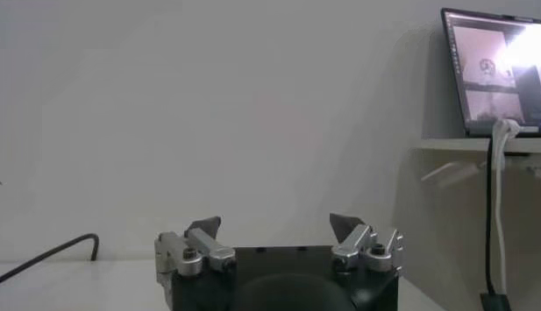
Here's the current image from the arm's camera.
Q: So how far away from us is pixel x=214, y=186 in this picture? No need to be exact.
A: 51 cm
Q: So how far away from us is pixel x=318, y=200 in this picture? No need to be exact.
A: 55 cm
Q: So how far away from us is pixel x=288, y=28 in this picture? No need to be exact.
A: 52 cm
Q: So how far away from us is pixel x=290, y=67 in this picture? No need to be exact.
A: 53 cm
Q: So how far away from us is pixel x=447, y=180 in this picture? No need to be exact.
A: 52 cm
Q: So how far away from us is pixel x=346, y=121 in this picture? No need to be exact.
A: 55 cm
